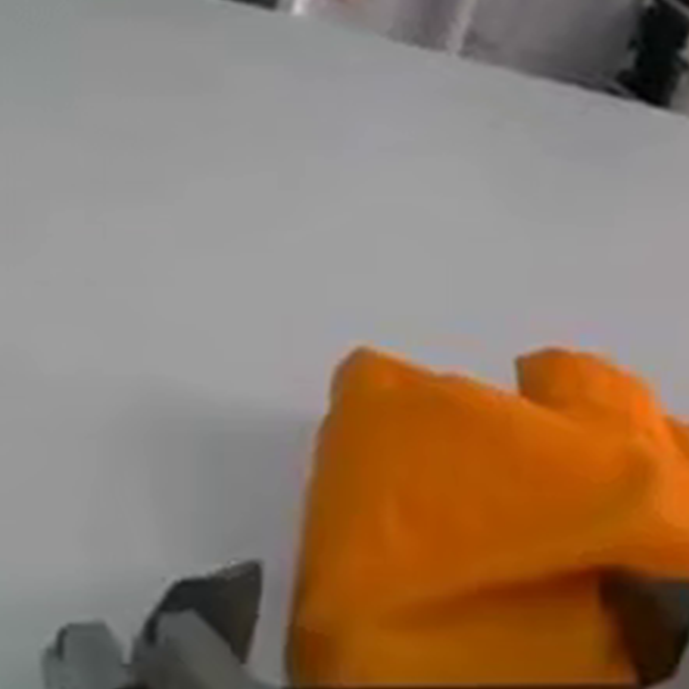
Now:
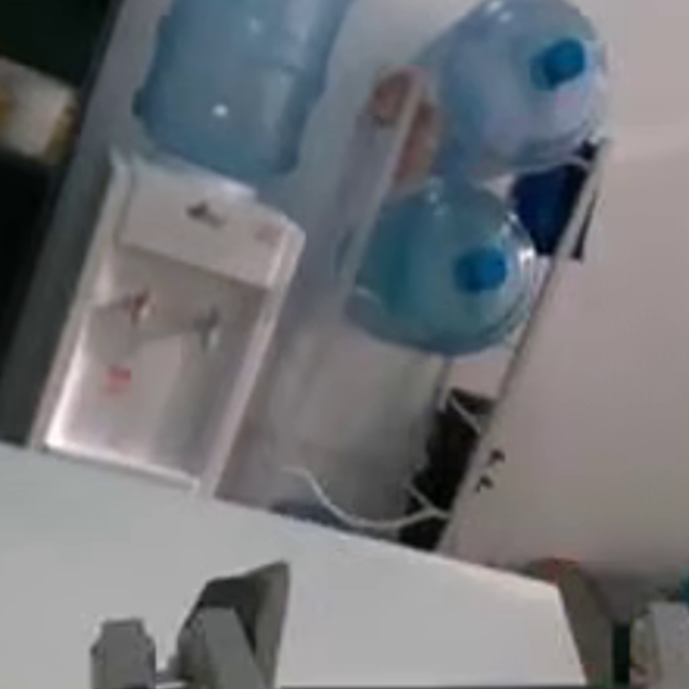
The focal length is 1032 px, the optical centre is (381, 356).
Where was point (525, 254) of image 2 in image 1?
out of view
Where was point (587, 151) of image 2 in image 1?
out of view
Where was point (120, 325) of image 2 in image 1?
out of view
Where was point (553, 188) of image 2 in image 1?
out of view
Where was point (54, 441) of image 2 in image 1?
hidden
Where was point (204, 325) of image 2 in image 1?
out of view
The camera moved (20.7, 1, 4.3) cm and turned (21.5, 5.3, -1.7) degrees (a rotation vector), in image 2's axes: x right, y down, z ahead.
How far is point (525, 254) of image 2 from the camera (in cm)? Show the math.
Same point in image 1: out of view, so can't triangulate
Depth by eye ≈ 163.1 cm
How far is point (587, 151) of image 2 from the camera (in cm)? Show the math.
Same point in image 1: out of view, so can't triangulate
Depth by eye ≈ 166.4 cm
